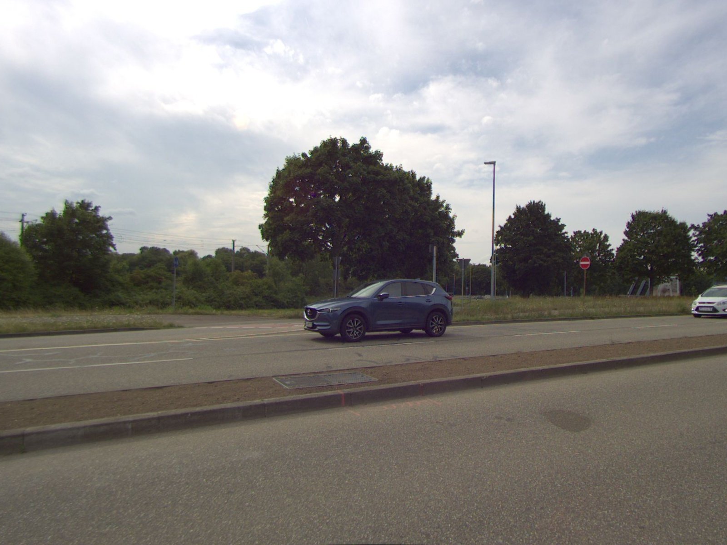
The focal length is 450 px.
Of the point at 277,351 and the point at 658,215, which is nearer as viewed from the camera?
the point at 277,351

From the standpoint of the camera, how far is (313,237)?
2889 cm

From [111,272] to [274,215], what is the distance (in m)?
35.8

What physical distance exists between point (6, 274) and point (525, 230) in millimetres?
61146

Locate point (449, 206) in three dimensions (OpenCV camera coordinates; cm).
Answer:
(771, -566, 3983)

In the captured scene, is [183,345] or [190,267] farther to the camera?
[190,267]

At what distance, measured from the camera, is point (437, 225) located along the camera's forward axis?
1518 inches

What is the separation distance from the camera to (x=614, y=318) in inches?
751

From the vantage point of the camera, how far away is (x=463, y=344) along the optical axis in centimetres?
1091

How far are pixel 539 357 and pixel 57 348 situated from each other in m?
10.7

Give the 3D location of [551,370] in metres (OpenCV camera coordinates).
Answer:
(2.92, 1.47, 6.84)

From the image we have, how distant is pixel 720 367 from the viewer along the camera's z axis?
7.51 metres

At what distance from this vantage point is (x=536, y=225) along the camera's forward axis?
65.3 meters

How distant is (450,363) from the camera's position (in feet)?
23.5

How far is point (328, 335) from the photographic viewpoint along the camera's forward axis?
42.2 feet

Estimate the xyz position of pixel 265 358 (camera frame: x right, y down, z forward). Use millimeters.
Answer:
(-1932, 1626, 8872)

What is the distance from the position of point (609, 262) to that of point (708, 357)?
76349 millimetres

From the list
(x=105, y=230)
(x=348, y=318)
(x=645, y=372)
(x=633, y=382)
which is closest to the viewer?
(x=633, y=382)

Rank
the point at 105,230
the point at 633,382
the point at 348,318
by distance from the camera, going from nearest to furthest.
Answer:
the point at 633,382 < the point at 348,318 < the point at 105,230

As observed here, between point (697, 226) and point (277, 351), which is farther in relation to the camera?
point (697, 226)

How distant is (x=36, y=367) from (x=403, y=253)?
3359 cm

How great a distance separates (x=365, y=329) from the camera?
12039mm

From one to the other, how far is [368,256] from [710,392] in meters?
32.4
